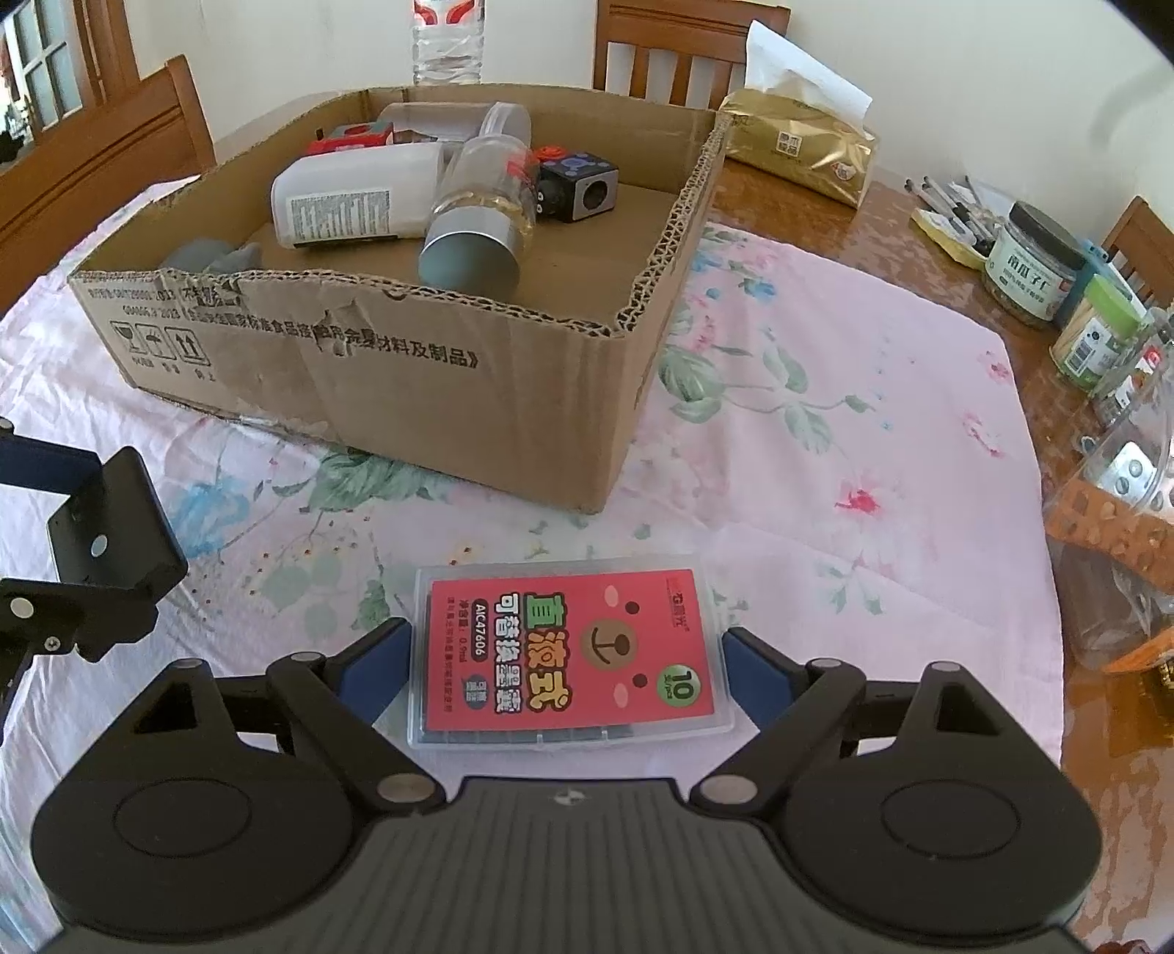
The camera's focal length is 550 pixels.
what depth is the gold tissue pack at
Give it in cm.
32.9
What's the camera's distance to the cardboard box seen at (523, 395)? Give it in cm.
13.4
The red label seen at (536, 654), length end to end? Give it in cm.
7.2
